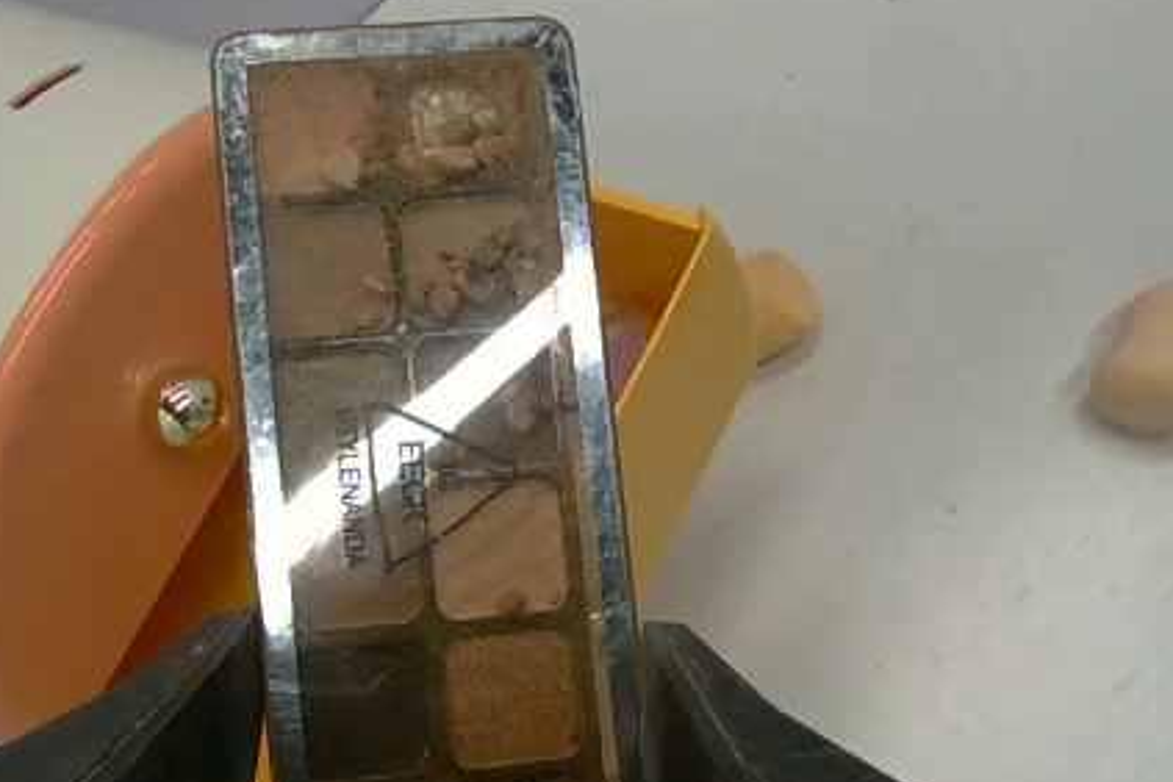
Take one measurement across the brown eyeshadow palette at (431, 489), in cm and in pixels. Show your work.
Actual size ≈ 4.9 cm
Edge pixels: (252, 505), (617, 474)
Apparent size = √((617 - 252)² + (505 - 474)²) = 366 px
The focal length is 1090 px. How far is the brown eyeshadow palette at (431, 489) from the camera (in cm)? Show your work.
Depth = focal length · actual size / apparent size = 1090 · 4.9 / 366 = 14.6 cm
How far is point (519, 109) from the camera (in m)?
0.15
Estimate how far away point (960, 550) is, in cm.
40.1
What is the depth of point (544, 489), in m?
0.15
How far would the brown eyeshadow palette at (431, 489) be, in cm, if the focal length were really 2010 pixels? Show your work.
Depth = focal length · actual size / apparent size = 2010 · 4.9 / 366 = 26.9 cm
